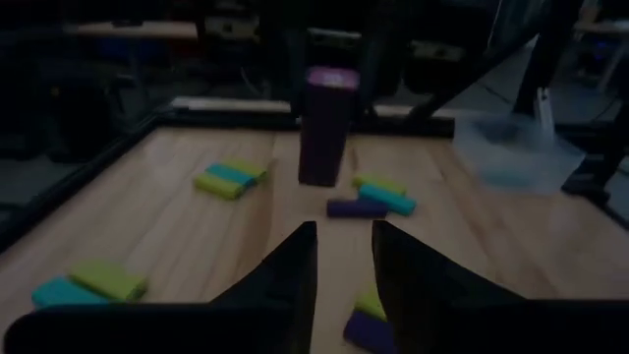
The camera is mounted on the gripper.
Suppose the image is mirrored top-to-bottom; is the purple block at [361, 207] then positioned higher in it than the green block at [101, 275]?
No
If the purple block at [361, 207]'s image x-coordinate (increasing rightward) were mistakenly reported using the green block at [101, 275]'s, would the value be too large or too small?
Too small
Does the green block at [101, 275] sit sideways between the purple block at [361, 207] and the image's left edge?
Yes
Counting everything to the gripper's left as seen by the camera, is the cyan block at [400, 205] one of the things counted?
No
